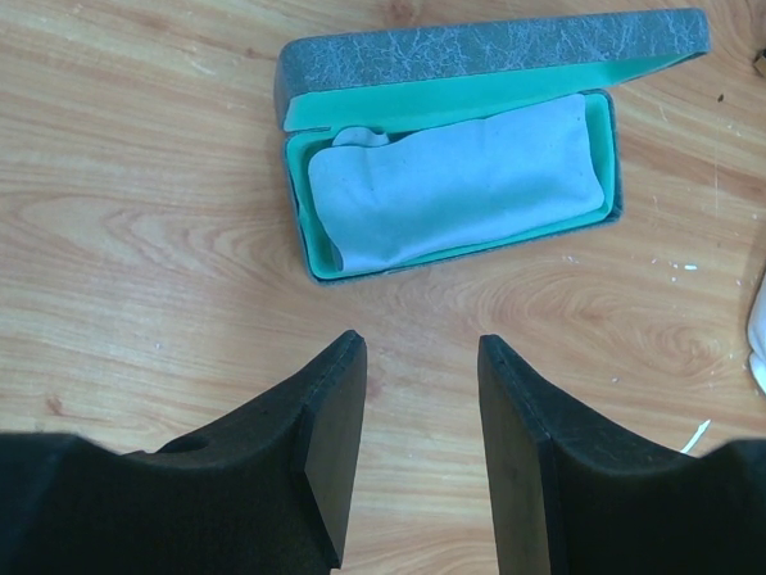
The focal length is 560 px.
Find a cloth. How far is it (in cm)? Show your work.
Position in the image: (476, 180)
Edges: (444, 128), (467, 244)
Span in the image = √((467 − 444)² + (244 − 128)²) = 118 px
Real span ≈ 5.3 cm
Depth = focal length × real span / span in the image = 560 × 5.3 / 118 = 25.2 cm
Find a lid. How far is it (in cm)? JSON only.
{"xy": [397, 80], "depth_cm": 17.0}
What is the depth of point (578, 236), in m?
0.293
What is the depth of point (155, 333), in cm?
23.7
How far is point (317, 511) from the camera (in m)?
0.086
